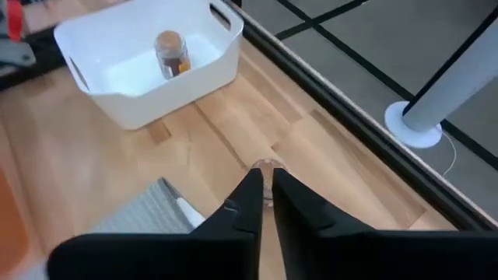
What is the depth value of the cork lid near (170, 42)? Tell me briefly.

From the viewpoint of this photo, the cork lid near (170, 42) is 31.5cm away.

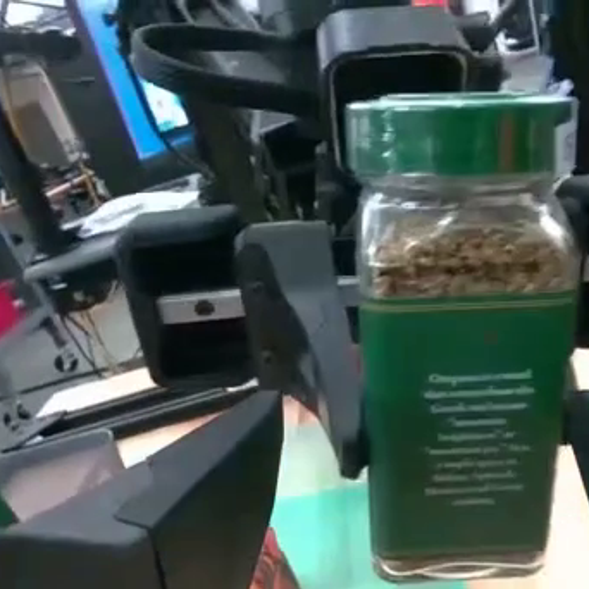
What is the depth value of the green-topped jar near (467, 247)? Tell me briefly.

From the viewpoint of this photo, the green-topped jar near (467, 247) is 10.3cm away.

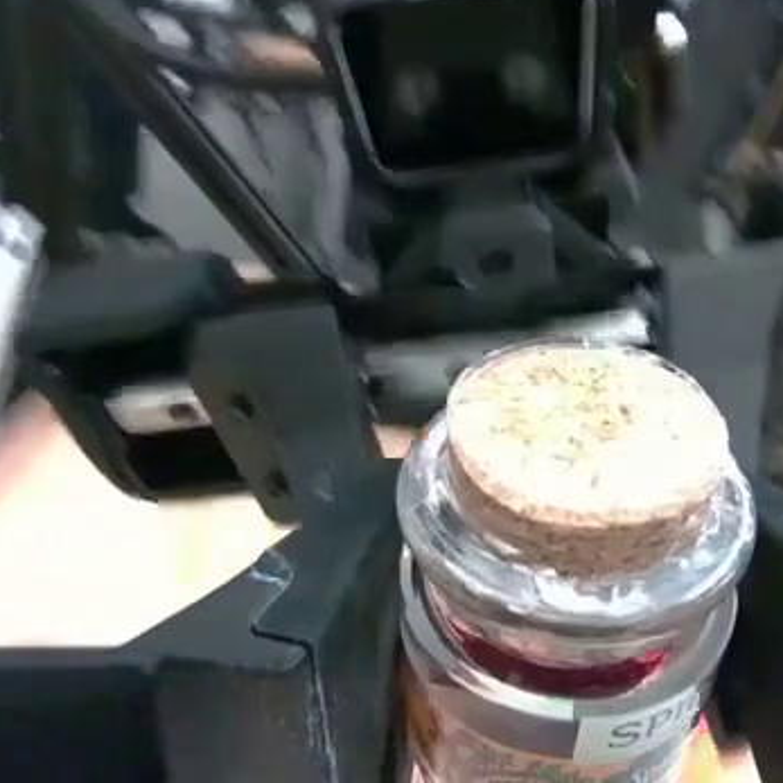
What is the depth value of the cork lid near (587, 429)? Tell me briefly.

From the viewpoint of this photo, the cork lid near (587, 429) is 8.0cm away.

